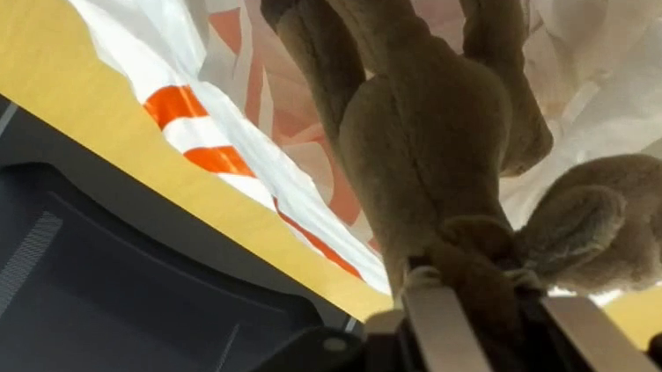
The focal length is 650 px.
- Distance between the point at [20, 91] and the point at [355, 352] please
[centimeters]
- 59.9 cm
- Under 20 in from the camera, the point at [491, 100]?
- yes
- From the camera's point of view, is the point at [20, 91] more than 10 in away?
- yes
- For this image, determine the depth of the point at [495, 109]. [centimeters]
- 17.8 cm
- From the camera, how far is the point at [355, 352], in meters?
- 0.115 m
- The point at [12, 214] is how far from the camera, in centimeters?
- 83.9 cm
